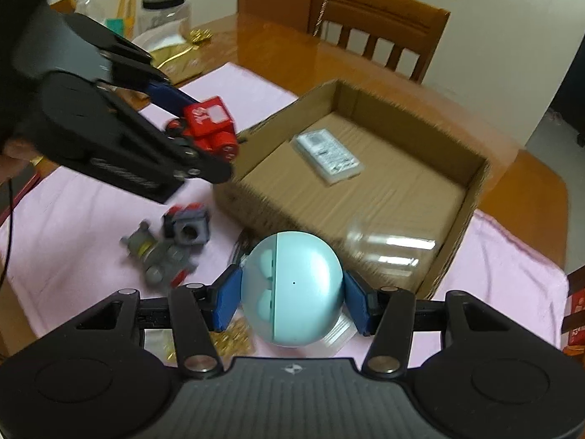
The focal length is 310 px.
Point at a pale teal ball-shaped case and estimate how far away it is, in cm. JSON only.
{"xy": [293, 288], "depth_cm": 12.6}
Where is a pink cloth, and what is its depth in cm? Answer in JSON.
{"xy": [74, 215], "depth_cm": 34.0}
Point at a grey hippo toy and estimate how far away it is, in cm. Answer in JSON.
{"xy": [158, 255], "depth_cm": 28.1}
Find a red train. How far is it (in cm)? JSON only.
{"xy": [208, 124], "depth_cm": 20.7}
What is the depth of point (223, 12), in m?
1.442
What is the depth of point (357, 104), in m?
0.445
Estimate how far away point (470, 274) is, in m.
0.332
